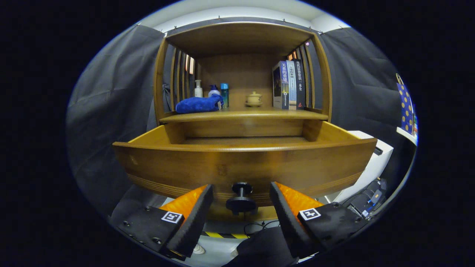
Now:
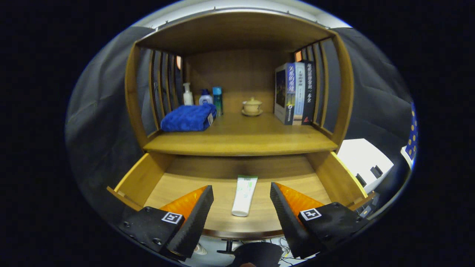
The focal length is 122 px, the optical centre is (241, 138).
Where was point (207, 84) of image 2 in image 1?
[216, 82]
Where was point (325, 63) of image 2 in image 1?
[309, 58]
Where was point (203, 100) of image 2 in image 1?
[212, 93]
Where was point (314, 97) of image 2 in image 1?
[304, 87]
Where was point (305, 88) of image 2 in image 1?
[296, 79]
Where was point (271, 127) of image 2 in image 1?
[270, 109]
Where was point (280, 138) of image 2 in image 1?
[277, 111]
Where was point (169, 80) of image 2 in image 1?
[185, 74]
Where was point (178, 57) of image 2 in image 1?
[191, 58]
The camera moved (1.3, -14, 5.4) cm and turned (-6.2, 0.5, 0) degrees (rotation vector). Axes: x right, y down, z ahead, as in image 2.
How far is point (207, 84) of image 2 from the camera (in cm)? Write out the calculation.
Same point in image 1: (216, 82)
Lens distortion: too large to triangulate
Estimated depth ≈ 55.1 cm
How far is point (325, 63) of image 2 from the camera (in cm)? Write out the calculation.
Same point in image 1: (309, 58)
Lens distortion: too large to triangulate
Estimated depth ≈ 24.3 cm
